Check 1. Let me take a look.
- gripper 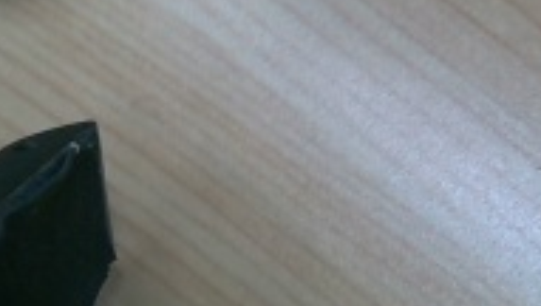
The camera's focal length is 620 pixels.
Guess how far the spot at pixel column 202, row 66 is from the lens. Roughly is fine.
12 cm

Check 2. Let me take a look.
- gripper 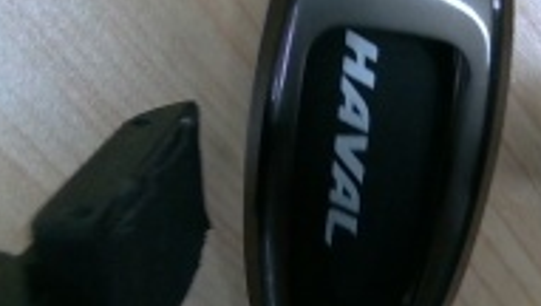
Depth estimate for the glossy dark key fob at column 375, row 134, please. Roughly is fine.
10 cm

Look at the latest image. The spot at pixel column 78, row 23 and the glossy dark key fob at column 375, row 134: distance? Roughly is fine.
6 cm

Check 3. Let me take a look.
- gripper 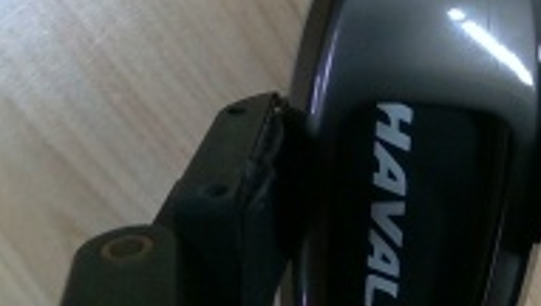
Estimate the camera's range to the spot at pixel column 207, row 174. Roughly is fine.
8 cm

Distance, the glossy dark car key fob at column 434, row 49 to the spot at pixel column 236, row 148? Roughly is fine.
3 cm

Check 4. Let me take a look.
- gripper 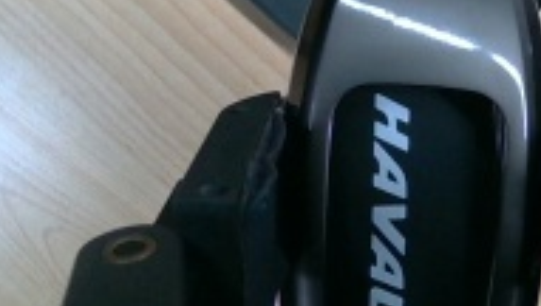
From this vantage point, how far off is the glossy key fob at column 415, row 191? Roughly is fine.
9 cm

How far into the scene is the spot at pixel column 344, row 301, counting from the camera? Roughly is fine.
9 cm

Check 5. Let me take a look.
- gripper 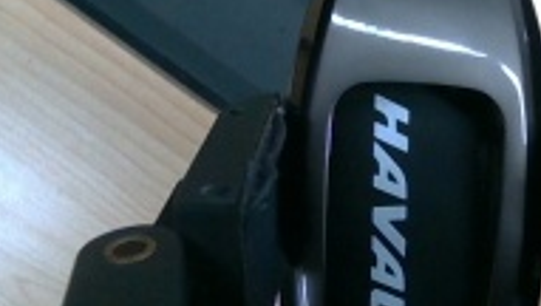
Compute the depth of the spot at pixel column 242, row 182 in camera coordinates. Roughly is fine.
8 cm

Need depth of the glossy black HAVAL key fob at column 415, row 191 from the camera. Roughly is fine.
9 cm

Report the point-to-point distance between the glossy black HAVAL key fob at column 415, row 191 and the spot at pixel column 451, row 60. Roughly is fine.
2 cm

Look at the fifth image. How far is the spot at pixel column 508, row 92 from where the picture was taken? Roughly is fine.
8 cm

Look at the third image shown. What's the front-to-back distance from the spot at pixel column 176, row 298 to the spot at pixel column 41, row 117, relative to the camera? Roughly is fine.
7 cm

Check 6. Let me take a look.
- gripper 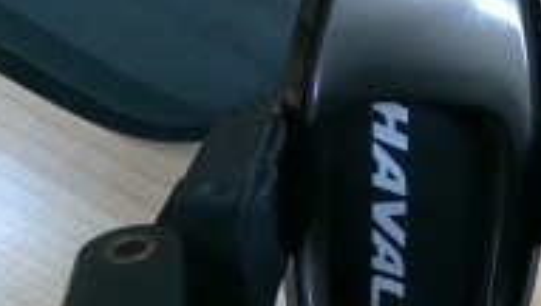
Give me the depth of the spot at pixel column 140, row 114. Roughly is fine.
27 cm

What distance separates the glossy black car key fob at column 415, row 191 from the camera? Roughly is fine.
9 cm

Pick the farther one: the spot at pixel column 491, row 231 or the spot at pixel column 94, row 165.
the spot at pixel column 94, row 165

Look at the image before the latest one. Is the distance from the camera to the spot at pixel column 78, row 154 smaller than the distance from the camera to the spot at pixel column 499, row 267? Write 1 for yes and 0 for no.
0

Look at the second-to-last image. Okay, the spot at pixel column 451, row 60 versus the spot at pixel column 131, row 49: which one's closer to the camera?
the spot at pixel column 451, row 60

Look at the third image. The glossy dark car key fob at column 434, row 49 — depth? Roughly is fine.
8 cm

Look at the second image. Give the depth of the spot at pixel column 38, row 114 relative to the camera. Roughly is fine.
13 cm

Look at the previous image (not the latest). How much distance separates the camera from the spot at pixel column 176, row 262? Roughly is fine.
7 cm

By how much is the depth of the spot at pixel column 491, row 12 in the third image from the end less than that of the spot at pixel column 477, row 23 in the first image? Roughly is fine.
3 cm

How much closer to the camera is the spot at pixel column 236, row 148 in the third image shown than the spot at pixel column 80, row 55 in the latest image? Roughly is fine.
18 cm

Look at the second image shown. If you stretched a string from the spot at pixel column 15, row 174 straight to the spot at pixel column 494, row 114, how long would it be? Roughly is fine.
9 cm

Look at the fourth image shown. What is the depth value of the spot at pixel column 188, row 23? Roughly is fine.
29 cm

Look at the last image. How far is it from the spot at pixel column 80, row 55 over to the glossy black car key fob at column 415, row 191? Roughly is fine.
21 cm

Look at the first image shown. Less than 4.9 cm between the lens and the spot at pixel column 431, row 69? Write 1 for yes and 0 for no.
0

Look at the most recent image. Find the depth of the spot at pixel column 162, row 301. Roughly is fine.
6 cm

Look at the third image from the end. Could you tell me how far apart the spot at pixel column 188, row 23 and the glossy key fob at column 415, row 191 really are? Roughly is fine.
23 cm

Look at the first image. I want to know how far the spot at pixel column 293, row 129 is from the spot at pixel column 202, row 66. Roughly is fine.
2 cm

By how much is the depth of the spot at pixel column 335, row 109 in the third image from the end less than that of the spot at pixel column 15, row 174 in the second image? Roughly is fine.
4 cm

